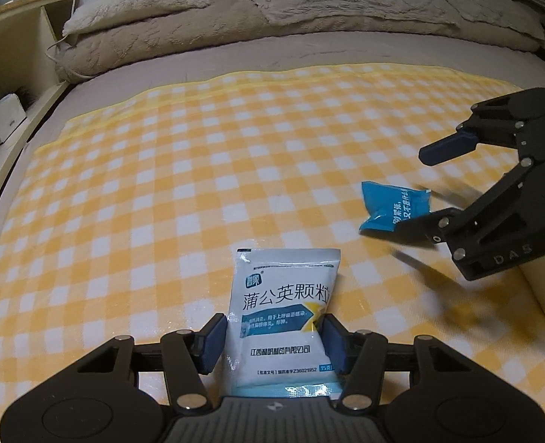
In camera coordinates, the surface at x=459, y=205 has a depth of 22.3 cm.
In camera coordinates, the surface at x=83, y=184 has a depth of 25.6 cm.
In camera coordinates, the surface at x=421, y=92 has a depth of 36.3 cm.
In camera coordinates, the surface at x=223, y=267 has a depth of 19.0 cm.
